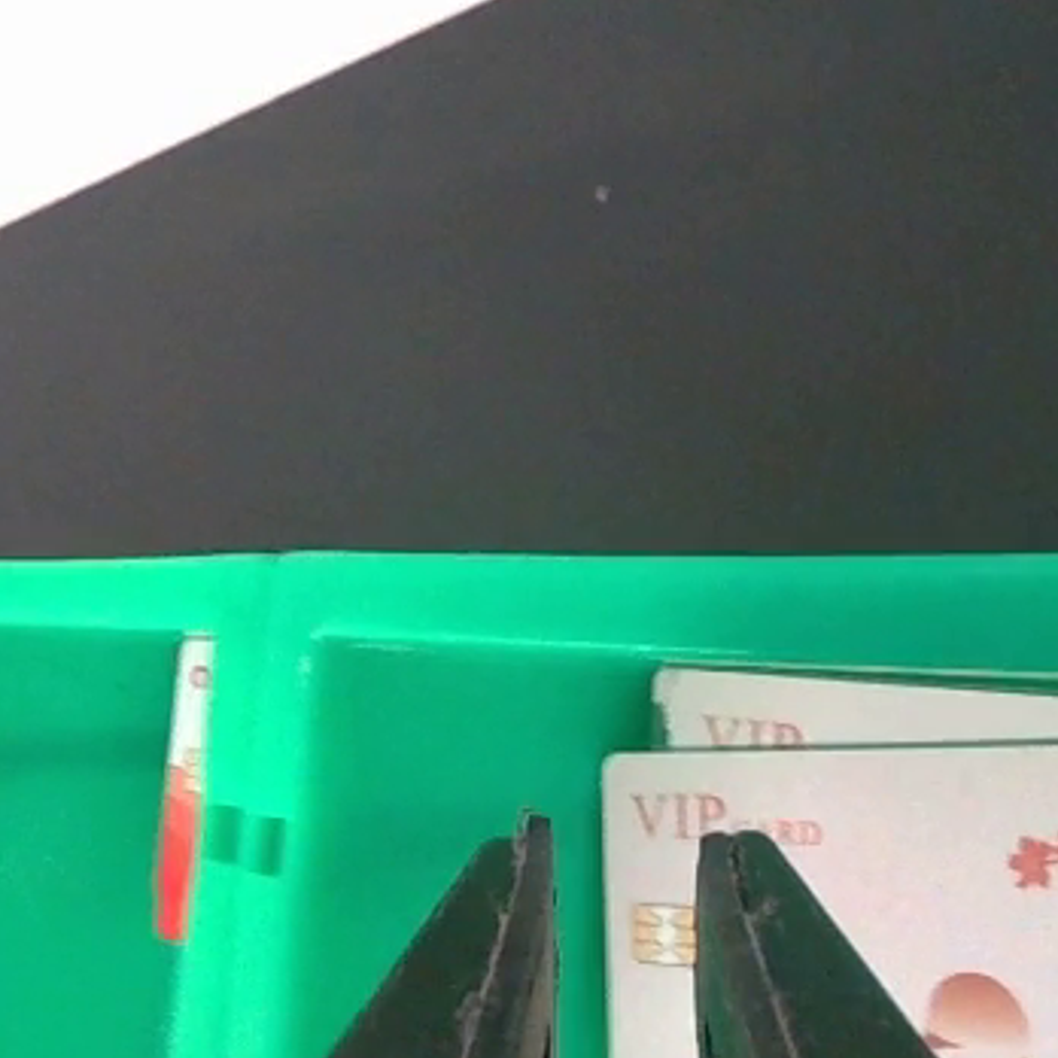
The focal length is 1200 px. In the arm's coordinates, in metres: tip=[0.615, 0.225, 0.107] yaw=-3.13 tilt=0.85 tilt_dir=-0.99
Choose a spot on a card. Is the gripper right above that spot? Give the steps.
Card: pixel (1050, 956)
Spot straight below the gripper: (932, 839)
Gap right in the picture ≈ 0.014 m
Gap up in the picture ≈ -0.014 m
Picture right, in the arm's axes = (cos(yaw), sin(yaw)) = (cos(-3.13), sin(-3.13)) = (-1.000, -0.012)
Picture up, in the arm's axes = (-sin(yaw), cos(yaw)) = (0.012, -1.000)
Move = gap right · picture right + gap up · picture up = 0.014 · (-1.000, -0.012) + (-0.014) · (0.012, -1.000) = (-0.014, 0.014) m
Target = tip + move = (0.615, 0.225) + (-0.014, 0.014) = (0.601, 0.239) m
Distance to move = √((-0.014)² + 0.014²) = 0.01980 m
Lined up (within 0.02 m)? 0.01980 < 0.02, so yes
